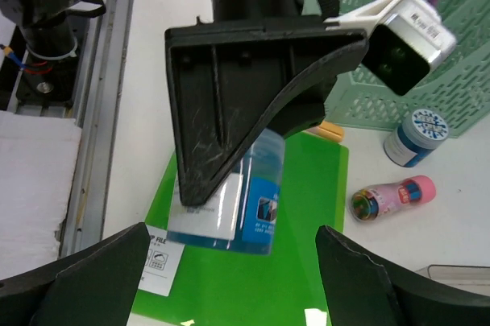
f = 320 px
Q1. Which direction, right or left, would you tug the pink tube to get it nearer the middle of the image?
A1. Left.

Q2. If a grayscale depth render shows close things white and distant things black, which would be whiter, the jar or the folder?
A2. The jar.

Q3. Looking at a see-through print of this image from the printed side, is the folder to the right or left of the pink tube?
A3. Left.

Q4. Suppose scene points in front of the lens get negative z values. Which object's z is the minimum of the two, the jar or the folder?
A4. The folder.

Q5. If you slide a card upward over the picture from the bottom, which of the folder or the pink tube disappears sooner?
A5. The folder.

